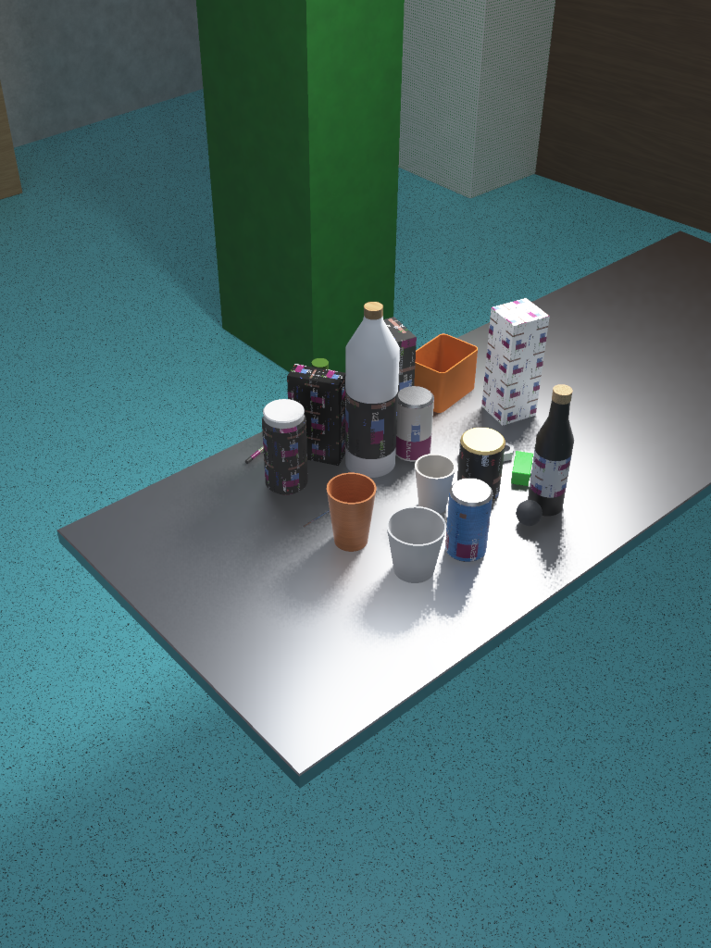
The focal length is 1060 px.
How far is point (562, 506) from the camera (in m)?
1.760
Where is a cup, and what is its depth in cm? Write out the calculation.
Pixel: (351, 515)
Opposite edges: (351, 473), (351, 551)
Size in the image = 551 - 473 = 78 px
Real size ≈ 12.3 cm
Distance from the camera = focal length * real size / size in the image = 1060 * 12.3 / 78 = 167.2 cm
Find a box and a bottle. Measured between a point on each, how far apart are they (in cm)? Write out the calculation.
Box: pixel (514, 360), depth ≈ 187.0 cm
Bottle: pixel (371, 395), depth ≈ 172.4 cm
Gap across the image ≈ 26.5 cm
Depth gap = 187.0 - 172.4 = 14.6 cm
Straight-line distance = sqrt(gap across the image^2 + depth gap^2) = sqrt(26.5^2 + 14.6^2) = 30.3 cm
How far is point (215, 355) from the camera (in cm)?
352.0
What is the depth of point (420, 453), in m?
1.851
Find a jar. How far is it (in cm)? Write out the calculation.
Pixel: (284, 446)
Opposite edges: (283, 399), (286, 494)
Size in the image = sqrt((286 - 283)^2 + (494 - 399)^2) = 95 px
Real size ≈ 16.3 cm
Distance from the camera = focal length * real size / size in the image = 1060 * 16.3 / 95 = 181.9 cm
